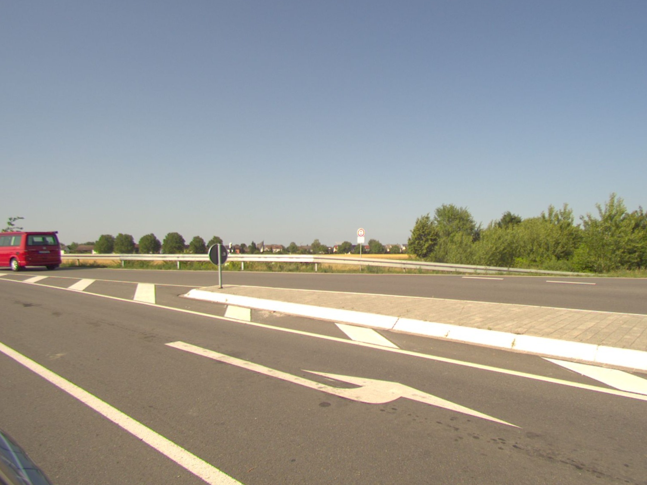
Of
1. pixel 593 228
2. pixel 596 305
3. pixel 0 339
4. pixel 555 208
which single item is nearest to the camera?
pixel 0 339

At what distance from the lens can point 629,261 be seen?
28.2 meters

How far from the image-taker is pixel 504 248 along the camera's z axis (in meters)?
32.7

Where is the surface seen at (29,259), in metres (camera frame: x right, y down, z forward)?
(-14.22, 0.80, 21.86)

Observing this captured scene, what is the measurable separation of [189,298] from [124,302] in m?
1.55

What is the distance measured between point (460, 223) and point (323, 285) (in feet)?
189

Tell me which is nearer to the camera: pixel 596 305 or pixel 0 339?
pixel 0 339

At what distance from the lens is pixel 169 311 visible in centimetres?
943

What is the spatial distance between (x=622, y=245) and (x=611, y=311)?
23876 mm

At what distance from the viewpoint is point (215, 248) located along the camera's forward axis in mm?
12153

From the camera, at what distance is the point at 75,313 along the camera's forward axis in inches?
371

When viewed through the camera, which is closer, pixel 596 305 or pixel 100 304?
pixel 596 305

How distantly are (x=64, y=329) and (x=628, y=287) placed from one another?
1452 centimetres

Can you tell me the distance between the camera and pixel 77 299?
39.2 ft

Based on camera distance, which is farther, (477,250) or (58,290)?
(477,250)

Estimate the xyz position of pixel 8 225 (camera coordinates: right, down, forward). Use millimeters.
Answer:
(-27775, -1446, 39926)

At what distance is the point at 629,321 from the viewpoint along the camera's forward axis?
6603 millimetres

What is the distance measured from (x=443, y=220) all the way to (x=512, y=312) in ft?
210

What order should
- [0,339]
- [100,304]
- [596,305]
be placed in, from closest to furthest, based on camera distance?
[0,339], [596,305], [100,304]

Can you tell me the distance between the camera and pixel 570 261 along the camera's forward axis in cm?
3168

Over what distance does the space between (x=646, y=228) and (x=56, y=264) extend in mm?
39796

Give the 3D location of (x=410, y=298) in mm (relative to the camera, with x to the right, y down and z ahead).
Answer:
(1959, 1211, 9562)

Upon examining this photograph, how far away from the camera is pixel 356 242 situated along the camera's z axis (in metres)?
32.3
